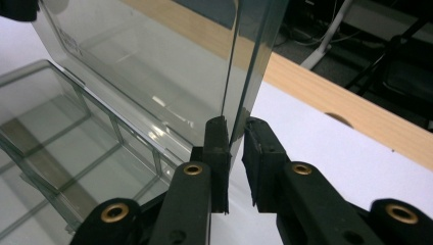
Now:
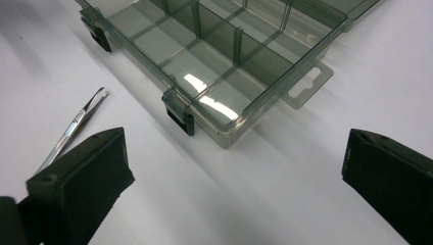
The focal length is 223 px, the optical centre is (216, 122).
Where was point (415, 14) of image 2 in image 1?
[294, 146]
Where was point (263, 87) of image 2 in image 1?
out of view
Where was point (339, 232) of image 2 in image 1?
out of view
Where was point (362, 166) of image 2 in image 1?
on the gripper
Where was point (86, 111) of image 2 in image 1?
out of view
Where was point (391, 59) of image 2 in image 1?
hidden
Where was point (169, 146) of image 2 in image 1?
out of view
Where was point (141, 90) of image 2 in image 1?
out of view
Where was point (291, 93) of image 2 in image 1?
out of view
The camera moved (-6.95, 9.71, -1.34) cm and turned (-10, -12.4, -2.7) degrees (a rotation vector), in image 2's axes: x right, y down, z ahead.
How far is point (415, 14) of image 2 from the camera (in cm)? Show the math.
Same point in image 1: (294, 146)
Lens distortion: small
Without the rotation = (294, 146) rotated by (10, 12.4, 2.7) degrees = (353, 113)
Shift in y = 113 - 14 = 99 px
Pixels from centre = 113 - 122 = -9 px
Depth = (focal length * move down - pixels from centre * move ahead) / shift = (223 * 9.71 - (-9) * (-1.34)) / 99 = (2165.33 - 12.06) / 99 = 2153.27 / 99 = 21.8 cm
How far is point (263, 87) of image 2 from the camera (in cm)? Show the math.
Same point in image 1: out of view, so can't triangulate
Depth ≈ 18.0 cm
